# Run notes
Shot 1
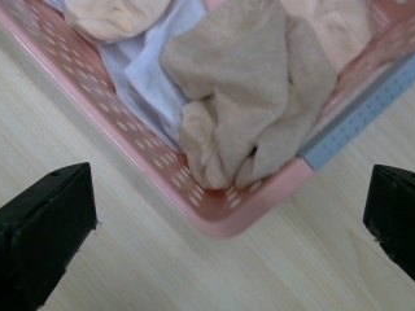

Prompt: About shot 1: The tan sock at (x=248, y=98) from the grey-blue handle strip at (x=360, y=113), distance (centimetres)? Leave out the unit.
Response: 6.6

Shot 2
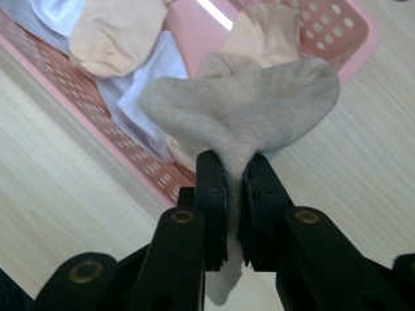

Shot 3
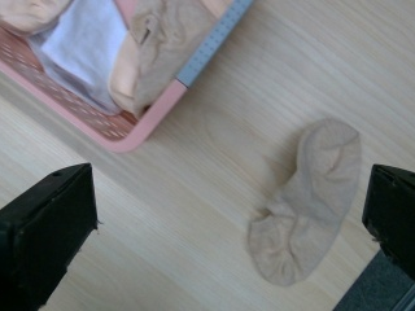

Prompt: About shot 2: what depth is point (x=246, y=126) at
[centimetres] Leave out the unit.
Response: 10.3

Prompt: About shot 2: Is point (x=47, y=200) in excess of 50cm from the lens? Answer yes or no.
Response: no

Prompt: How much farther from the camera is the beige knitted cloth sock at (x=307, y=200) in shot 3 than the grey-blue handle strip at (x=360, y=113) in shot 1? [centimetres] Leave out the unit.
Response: 12.8

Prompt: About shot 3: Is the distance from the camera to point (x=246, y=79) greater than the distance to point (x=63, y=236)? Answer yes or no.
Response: yes

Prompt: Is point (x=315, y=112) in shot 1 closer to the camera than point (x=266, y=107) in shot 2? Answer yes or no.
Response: no

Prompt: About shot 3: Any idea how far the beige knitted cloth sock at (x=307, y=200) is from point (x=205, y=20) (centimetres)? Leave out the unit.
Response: 18.9

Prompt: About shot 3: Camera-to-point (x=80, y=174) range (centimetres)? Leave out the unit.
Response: 8.1

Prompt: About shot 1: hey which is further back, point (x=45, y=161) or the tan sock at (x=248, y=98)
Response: point (x=45, y=161)

